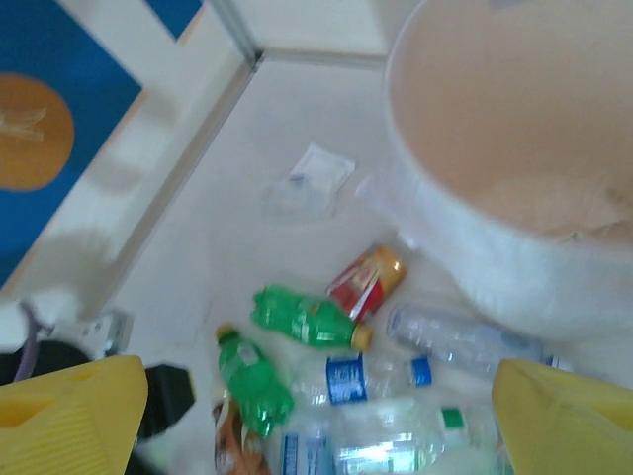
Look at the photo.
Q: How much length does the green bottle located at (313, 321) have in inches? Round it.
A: 6 inches
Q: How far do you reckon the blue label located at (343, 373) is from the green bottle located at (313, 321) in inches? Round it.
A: 3 inches
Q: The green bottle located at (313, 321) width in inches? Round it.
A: 2 inches
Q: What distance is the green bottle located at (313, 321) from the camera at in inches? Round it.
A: 18 inches
